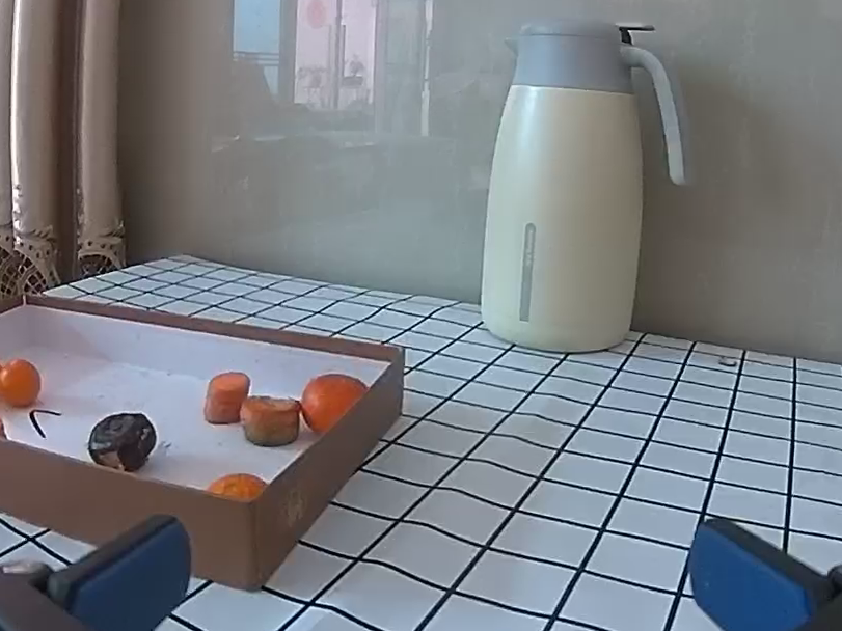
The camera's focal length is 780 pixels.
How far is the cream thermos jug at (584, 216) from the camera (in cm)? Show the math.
Physical size: about 27.1 cm
Opposite edges: (571, 351), (605, 23)
Size in the image = sqrt((605 - 571)^2 + (351 - 23)^2) = 330 px
Distance = focal length * physical size / size in the image = 780 * 27.1 / 330 = 64.1 cm
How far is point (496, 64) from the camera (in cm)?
72.0
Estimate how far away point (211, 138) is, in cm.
88.3
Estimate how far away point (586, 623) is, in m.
0.309
